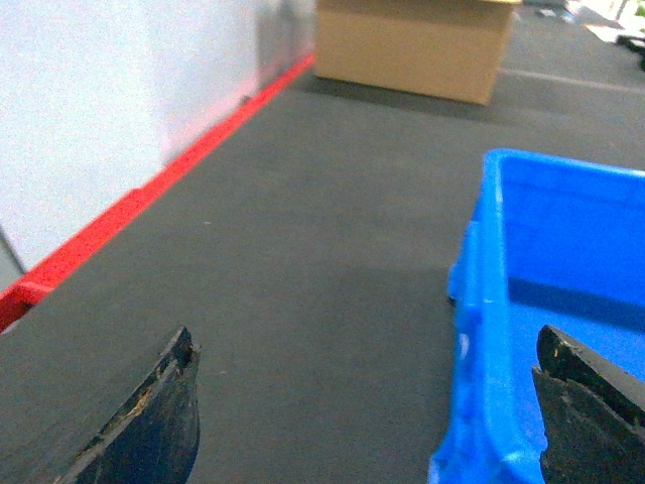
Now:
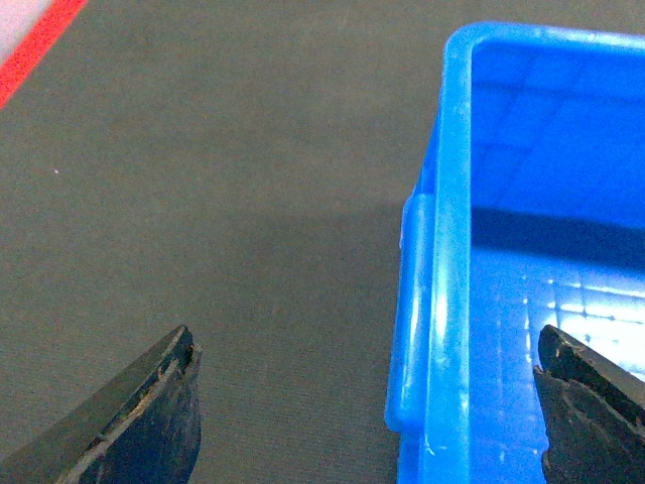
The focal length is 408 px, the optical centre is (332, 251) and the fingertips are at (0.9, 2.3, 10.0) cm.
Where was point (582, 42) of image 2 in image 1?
[563, 162]
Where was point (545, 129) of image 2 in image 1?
[546, 215]
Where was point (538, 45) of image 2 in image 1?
[538, 161]
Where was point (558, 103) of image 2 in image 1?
[553, 198]
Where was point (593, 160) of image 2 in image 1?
[579, 241]
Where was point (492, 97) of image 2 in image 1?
[513, 191]
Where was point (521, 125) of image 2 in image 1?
[531, 211]
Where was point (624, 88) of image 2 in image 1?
[593, 190]
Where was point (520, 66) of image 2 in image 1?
[528, 172]
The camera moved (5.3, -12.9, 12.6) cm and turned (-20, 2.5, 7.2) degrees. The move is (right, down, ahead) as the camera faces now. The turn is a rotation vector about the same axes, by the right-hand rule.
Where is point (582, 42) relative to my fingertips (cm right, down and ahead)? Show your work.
In image 1: (563, 162)
Lens distortion: small
With the camera's turn undone = (563, 162) rotated by (20, -2.5, -7.2) degrees = (552, -36)
Parallax in y = -36 - 42 = -78 px
Pixels from centre = -36 - 251 = -287 px
Depth = (focal length · move down - pixels from centre · move ahead) / parallax = (408 · (-12.9) - (-287) · 12.6) / (-78) = (-5263.2 - (-3616.2)) / (-78) = -1647 / (-78) = 21.1 cm
Right of the camera ≈ 13.1 cm
Down from the camera ≈ -11.0 cm
From the fingertips = (right, down, depth) - fingertips = (13.1, -11.0, 21.1) - (0.9, 2.3, 10.0) = (12.2, -13.3, 11.1) cm
Between the fingers? no
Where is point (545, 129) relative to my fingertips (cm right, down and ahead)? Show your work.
In image 1: (546, 215)
Lens distortion: small
With the camera's turn undone = (546, 215) rotated by (20, -2.5, -7.2) degrees = (530, 34)
Parallax in y = 34 - 129 = -95 px
Pixels from centre = 34 - 251 = -217 px
Depth = (focal length · move down - pixels from centre · move ahead) / parallax = (408 · (-12.9) - (-217) · 12.6) / (-95) = (-5263.2 - (-2734.2)) / (-95) = -2529 / (-95) = 26.6 cm
Right of the camera = (x - centre x) · depth / focal length = (545 - 332) · 26.6 / 408 = 13.9 cm
Down from the camera = (y - centre y) · depth / focal length = (129 - 251) · 26.6 / 408 = -8.0 cm
From the fingertips = (right, down, depth) - fingertips = (13.9, -8.0, 26.6) - (0.9, 2.3, 10.0) = (13.0, -10.3, 16.6) cm
Between the fingers? no
